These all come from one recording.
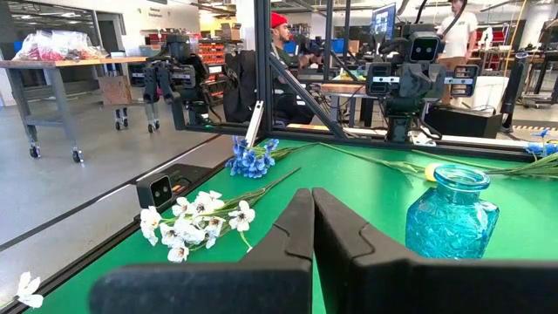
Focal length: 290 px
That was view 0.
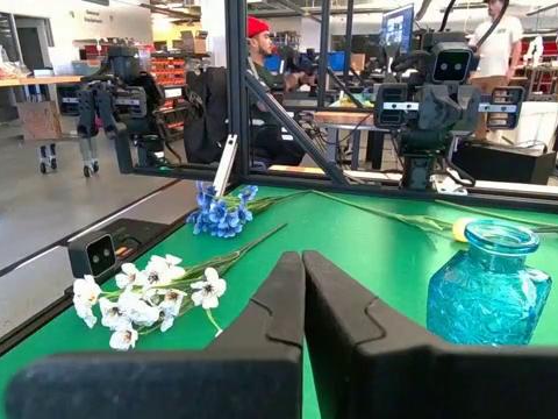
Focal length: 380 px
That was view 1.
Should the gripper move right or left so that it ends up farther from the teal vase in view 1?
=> left
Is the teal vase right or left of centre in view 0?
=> right
